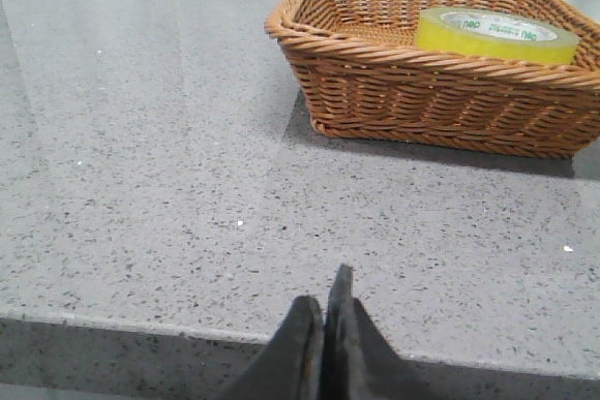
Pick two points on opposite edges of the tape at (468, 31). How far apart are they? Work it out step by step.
Real size ≈ 10.3 cm
Edges: (418, 26), (577, 43)
Size in the image = √((577 − 418)² + (43 − 26)²) = 160 px
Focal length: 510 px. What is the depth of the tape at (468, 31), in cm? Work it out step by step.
Distance from the camera = focal length × real size / size in the image = 510 × 10.3 / 160 = 32.8 cm
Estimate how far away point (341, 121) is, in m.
0.32
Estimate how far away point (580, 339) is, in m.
0.20
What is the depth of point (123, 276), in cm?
20.0
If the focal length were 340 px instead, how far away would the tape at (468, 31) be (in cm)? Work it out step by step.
Distance from the camera = focal length × real size / size in the image = 340 × 10.3 / 160 = 21.9 cm
